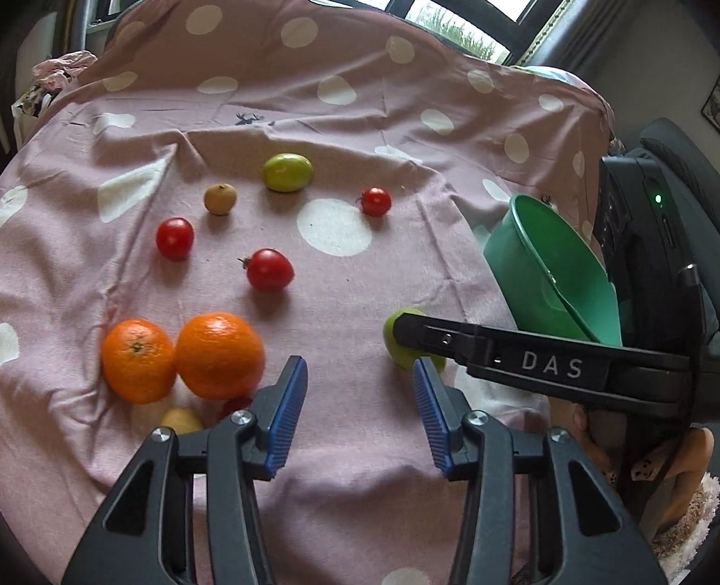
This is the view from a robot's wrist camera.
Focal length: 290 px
- The green bowl @ (549, 277) is how far from the camera? I need it in m. Format: JSON
- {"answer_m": 0.170}
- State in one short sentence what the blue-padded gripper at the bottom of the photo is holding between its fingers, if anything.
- It is holding nothing between its fingers.
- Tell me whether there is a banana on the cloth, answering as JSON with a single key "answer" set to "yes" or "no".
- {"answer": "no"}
- Depth of the small brown fruit @ (219, 199) from the viewer? I need it in m. Format: JSON
- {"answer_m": 0.188}
- Say the depth of the point at (599, 193). I need it in m. Format: JSON
- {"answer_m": 0.523}
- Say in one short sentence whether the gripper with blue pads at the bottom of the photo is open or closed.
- The gripper is open.
